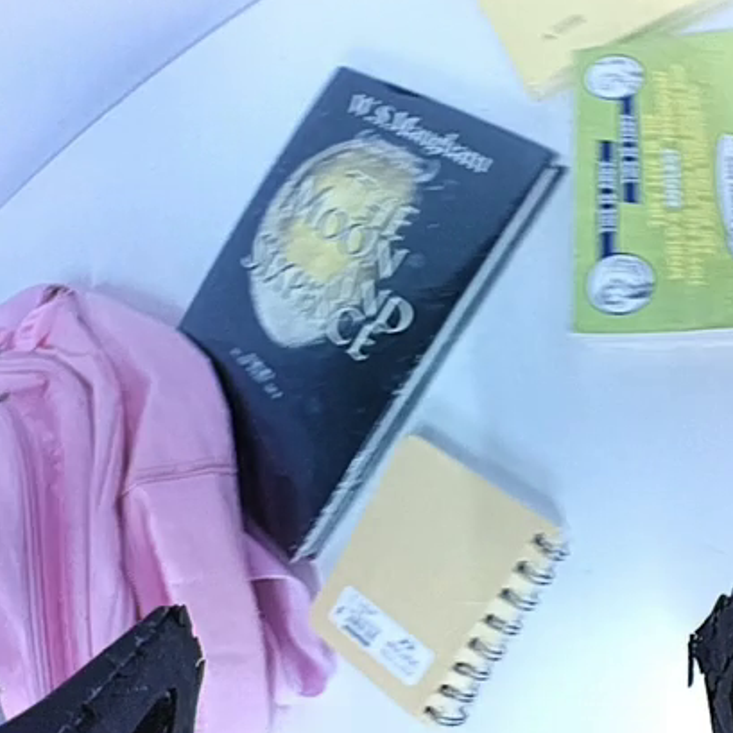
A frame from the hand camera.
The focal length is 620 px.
Question: To reach the book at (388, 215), which vertical direction in the picture must the bag at (65, 493) travel?
Answer: Up.

Question: How should the gripper move sideways to get away from the bag at (65, 493): to the left or to the right?
Answer: Right.

Question: Going by the photo, to move the bag at (65, 493) to where the book is, would you go right or left?
Answer: Right.

Question: Is the yellow spiral notebook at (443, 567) to the right of the bag at (65, 493) or to the left of it, in the image?
Answer: Right.

Question: Hey, in this wrist-cam shot, is the book down or up from the yellow spiral notebook?
Answer: Up.

